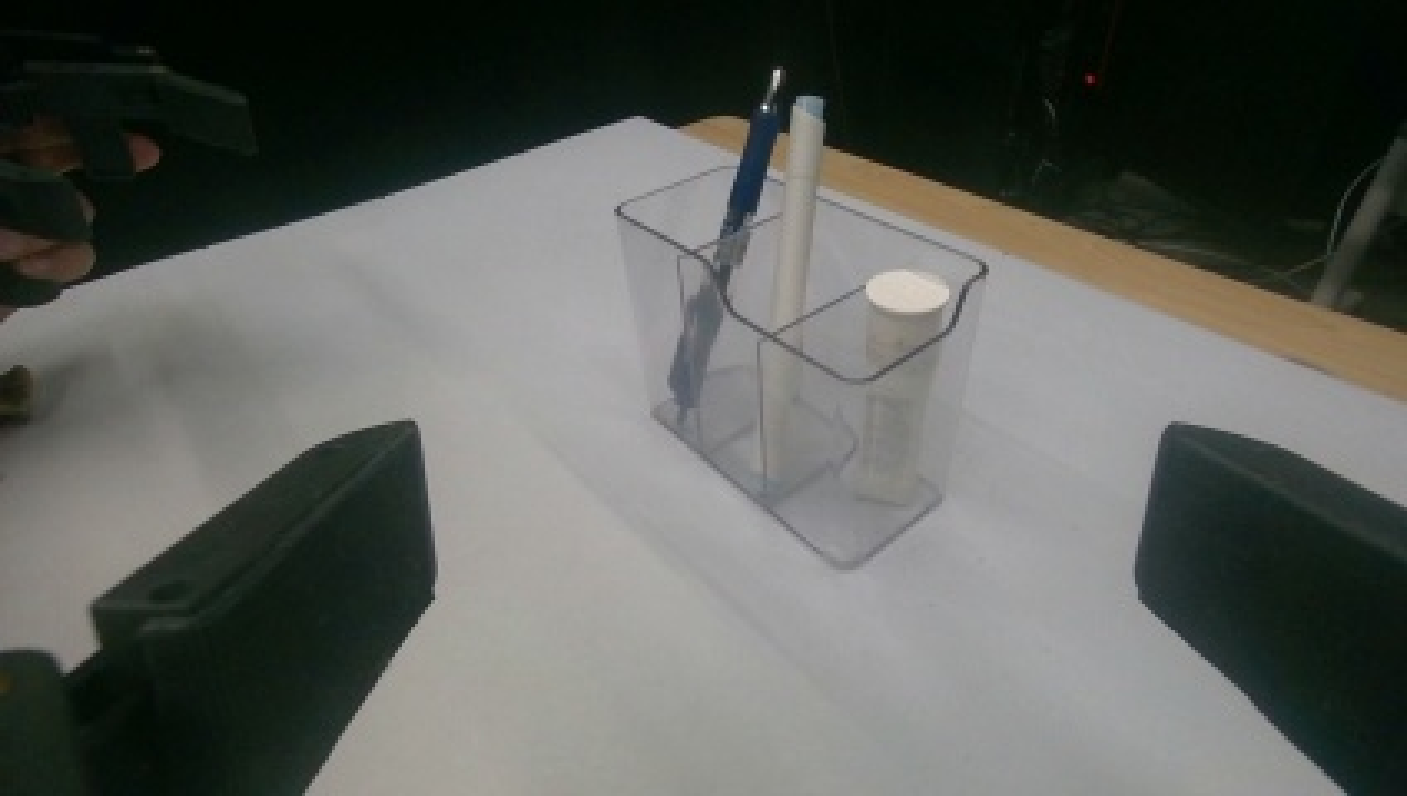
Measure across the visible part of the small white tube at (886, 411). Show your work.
Physical span ≈ 7.6 cm
Edge pixels: (871, 499), (911, 274)
Span in pixels = √((911 - 871)² + (499 - 274)²) = 229 px
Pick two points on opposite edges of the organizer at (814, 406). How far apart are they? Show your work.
Physical span ≈ 13.3 cm
Edge pixels: (633, 309), (954, 428)
Span in pixels = √((954 - 633)² + (428 - 309)²) = 342 px
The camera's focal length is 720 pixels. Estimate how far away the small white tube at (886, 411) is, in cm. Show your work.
Depth = focal length × physical span / span in pixels = 720 × 7.6 / 229 = 23.9 cm
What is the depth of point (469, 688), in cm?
23.3
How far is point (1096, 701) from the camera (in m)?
0.215
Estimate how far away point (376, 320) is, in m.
0.425
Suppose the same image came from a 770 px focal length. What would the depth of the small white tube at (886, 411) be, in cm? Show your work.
Depth = focal length × physical span / span in pixels = 770 × 7.6 / 229 = 25.6 cm
